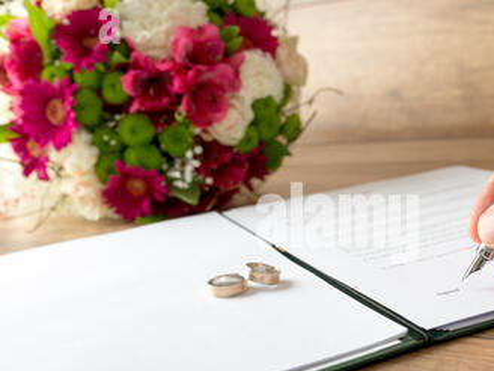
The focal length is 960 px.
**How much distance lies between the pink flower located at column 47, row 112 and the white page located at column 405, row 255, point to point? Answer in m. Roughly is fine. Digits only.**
0.27

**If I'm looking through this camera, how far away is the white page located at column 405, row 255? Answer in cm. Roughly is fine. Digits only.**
54

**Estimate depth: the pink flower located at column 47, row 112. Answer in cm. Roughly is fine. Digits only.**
64

